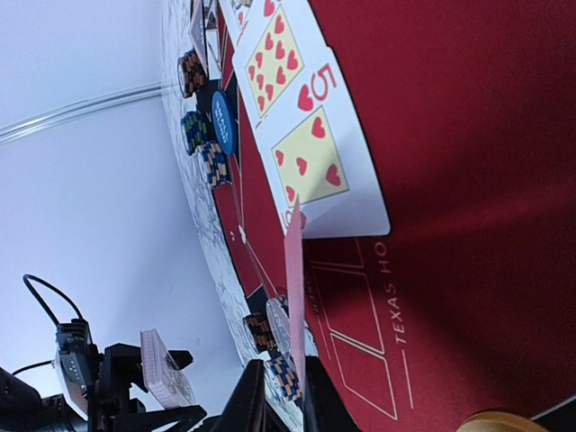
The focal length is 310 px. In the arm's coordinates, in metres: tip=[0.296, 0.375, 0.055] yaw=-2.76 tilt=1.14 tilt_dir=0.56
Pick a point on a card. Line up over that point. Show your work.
Card: at (310, 141)
Where the gripper would land: (380, 324)
Gap right in the image ~ -0.055 m
Gap up in the image ~ 0.050 m
Image right, in the arm's axes = (cos(yaw), sin(yaw)) = (cos(-2.76), sin(-2.76)) = (-0.928, -0.372)
Image up, in the arm's axes = (-sin(yaw), cos(yaw)) = (0.372, -0.928)
Move = gap right * image right + gap up * image up = -0.055 * (-0.928, -0.372) + 0.050 * (0.372, -0.928) = (0.070, -0.026) m
New position = tip + move = (0.296, 0.375) + (0.070, -0.026) = (0.366, 0.349) m
Distance to move = sqrt(0.070**2 + (-0.026)**2) = 0.075 m
Lined up before the move (within 0.02 m)? 0.075 >= 0.02, so no
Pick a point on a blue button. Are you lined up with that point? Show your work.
Blue button: at (222, 116)
Where the gripper would land: (380, 324)
Gap right in the image ~ -0.168 m
Gap up in the image ~ 0.031 m
Image right, in the arm's axes = (cos(yaw), sin(yaw)) = (cos(-2.76), sin(-2.76)) = (-0.928, -0.372)
Image up, in the arm's axes = (-sin(yaw), cos(yaw)) = (0.372, -0.928)
Move = gap right * image right + gap up * image up = -0.168 * (-0.928, -0.372) + 0.031 * (0.372, -0.928) = (0.167, 0.034) m
New position = tip + move = (0.296, 0.375) + (0.167, 0.034) = (0.463, 0.409) m
Distance to move = sqrt(0.167**2 + 0.034**2) = 0.170 m
Lined up (within 0.02 m)? 0.170 >= 0.02, so no
